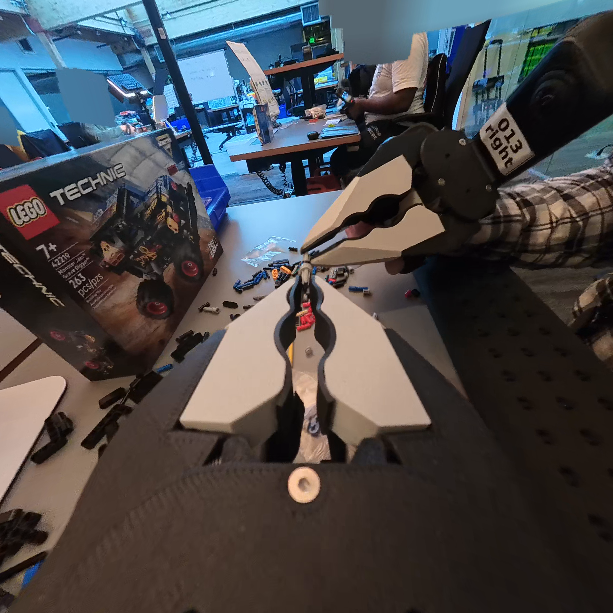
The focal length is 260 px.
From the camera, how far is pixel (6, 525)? 0.183 m
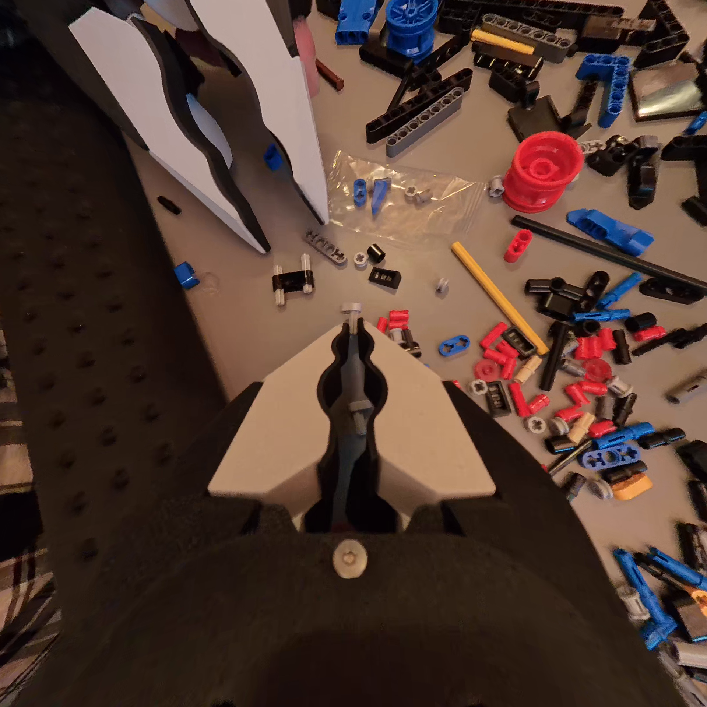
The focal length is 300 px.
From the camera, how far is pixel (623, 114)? 0.166 m
